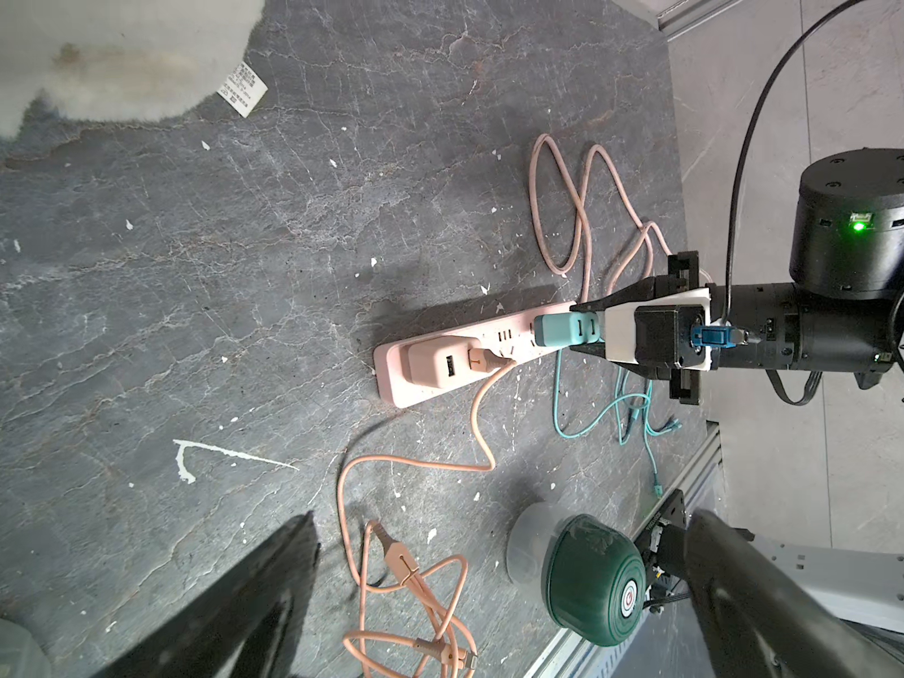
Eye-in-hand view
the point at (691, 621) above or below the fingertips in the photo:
below
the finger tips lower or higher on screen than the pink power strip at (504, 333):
lower
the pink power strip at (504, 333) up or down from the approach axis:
down
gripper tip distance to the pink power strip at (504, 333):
0.249 metres
